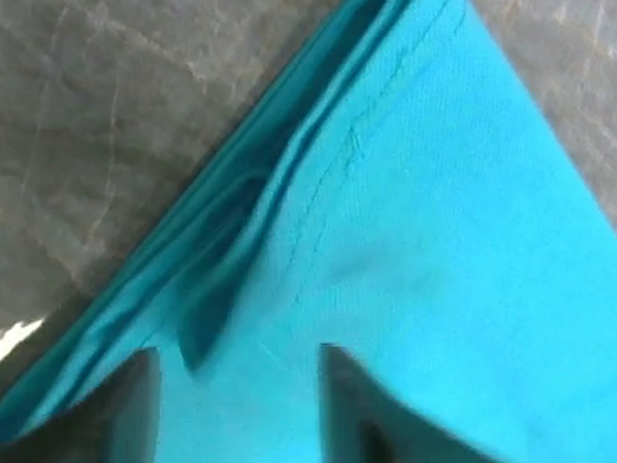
Calculate the distance from the surface at (170, 9) to the surface at (197, 81).
About 1.8 centimeters
Could you tell me how far apart the surface at (123, 218) and the surface at (422, 234) really are?
About 8.8 centimeters
How far from the surface at (569, 219) is the surface at (587, 460)?
About 12.4 centimeters
Of the surface at (587, 460) and the surface at (569, 219), which is a longer way from the camera?
The surface at (587, 460)
Find the depth of the surface at (197, 81).
About 16.6 centimeters
how much behind the surface at (355, 64) is the surface at (422, 234)
About 3.6 centimeters
How much distance separates the camera from the surface at (170, 9)?
About 15.8 centimeters
Work out how far the surface at (123, 218) is from the camera's viewpoint.
About 16.5 centimeters
